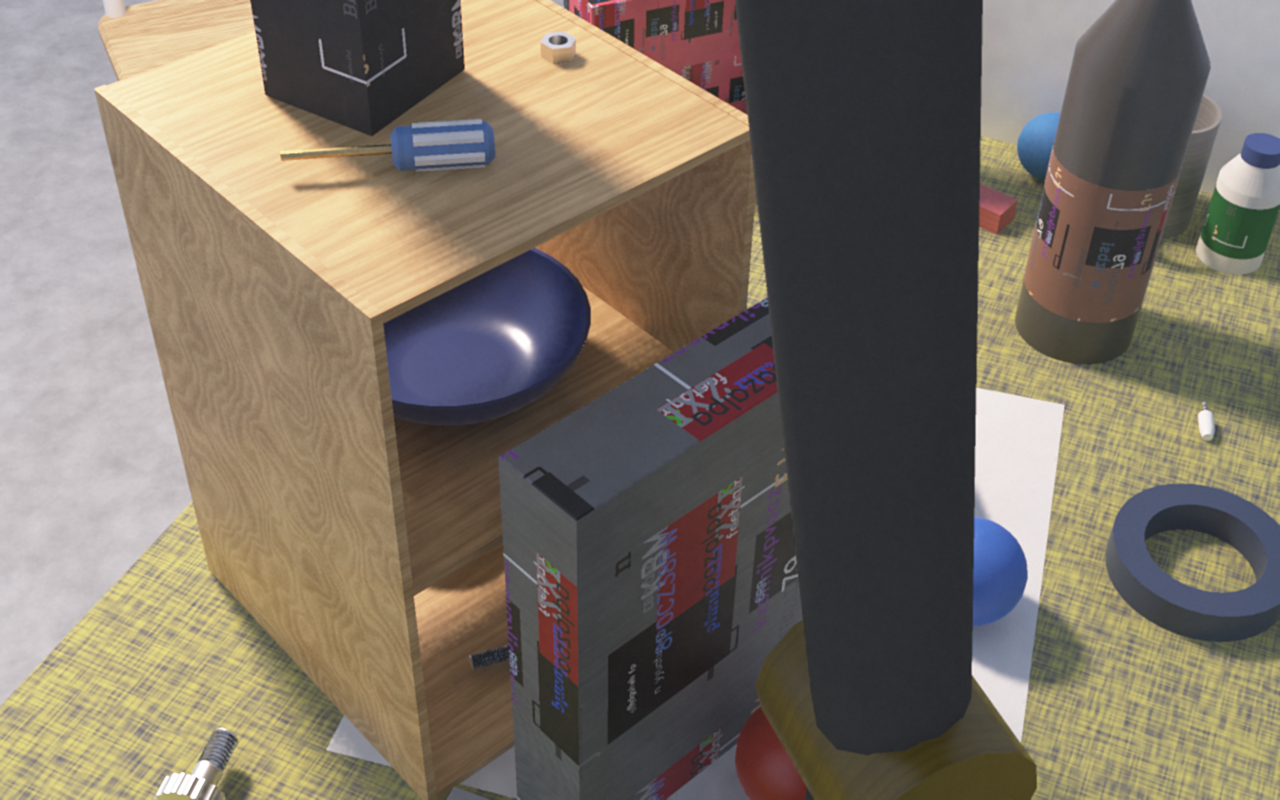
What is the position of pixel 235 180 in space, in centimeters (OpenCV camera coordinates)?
(-18.5, -10.0, 73.7)

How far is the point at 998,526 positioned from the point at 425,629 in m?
0.355

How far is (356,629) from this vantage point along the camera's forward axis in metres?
0.857

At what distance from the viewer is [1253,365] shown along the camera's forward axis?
1196 mm

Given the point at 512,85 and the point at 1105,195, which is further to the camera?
the point at 1105,195

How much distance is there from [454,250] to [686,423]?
132 mm

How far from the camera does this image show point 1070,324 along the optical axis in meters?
1.172

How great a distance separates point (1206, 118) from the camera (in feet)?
4.232

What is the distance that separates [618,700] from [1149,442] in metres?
0.508

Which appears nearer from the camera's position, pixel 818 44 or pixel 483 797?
pixel 818 44

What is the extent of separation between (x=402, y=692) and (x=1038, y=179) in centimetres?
78.1

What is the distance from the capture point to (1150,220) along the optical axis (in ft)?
3.648

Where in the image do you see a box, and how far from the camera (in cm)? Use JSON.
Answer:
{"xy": [648, 571], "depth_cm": 75.7}

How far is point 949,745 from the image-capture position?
2.164 feet

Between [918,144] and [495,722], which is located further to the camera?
[495,722]

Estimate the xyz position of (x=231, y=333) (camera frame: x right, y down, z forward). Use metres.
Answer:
(-0.203, -0.033, 0.799)

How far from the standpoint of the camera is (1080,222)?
1117 mm

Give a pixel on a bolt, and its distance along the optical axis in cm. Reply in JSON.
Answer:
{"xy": [202, 771], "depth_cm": 88.2}

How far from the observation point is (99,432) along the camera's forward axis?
2.310 meters
